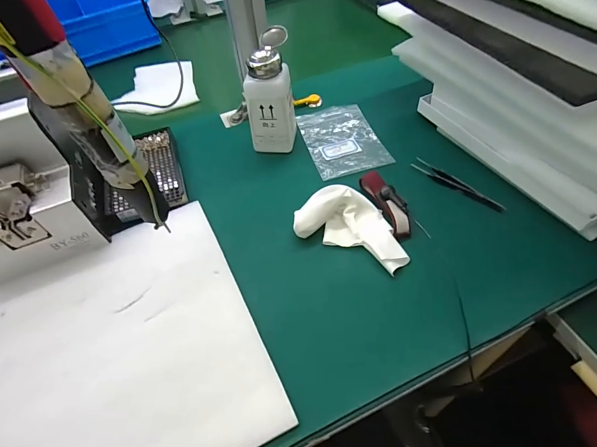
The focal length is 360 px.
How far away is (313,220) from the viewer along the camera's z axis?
376mm

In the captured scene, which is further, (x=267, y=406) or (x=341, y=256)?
(x=341, y=256)

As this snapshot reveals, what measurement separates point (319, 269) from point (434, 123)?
27.4cm

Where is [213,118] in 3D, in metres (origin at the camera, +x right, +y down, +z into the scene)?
(-0.129, -0.159, 0.537)

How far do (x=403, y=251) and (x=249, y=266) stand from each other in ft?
0.522

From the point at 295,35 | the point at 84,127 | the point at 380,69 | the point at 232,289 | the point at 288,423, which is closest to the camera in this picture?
the point at 84,127

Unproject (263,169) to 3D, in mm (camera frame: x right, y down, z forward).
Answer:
(-46, -71, 468)

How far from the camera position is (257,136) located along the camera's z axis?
18.04 inches

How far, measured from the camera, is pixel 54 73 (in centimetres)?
20.4

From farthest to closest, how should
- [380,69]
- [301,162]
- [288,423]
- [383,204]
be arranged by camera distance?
[380,69] → [301,162] → [383,204] → [288,423]

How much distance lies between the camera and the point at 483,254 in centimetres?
36.3

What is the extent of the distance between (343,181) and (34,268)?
1.162ft

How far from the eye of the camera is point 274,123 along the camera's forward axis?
43.7 centimetres

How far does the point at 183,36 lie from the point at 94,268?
63.4 centimetres

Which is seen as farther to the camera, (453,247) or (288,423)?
(453,247)

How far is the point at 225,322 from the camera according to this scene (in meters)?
0.332

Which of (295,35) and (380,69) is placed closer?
(380,69)

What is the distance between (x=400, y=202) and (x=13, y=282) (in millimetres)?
421

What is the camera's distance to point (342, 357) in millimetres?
313

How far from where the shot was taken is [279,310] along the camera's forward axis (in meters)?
0.339

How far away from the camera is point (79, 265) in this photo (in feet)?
1.261

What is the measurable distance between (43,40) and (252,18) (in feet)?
0.940

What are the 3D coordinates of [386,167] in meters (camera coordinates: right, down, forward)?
(0.110, -0.070, 0.444)
